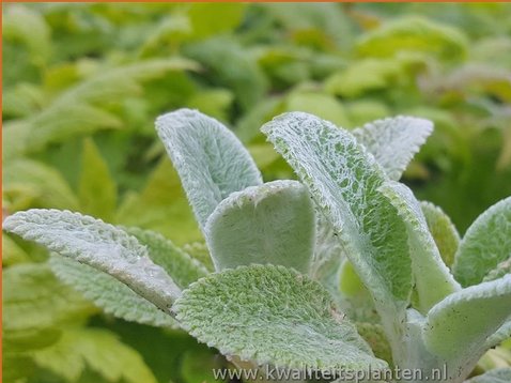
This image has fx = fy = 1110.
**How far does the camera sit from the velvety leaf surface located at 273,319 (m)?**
Depth: 0.232 m.

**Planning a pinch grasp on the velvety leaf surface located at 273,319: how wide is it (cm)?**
Around 2.0 cm across.

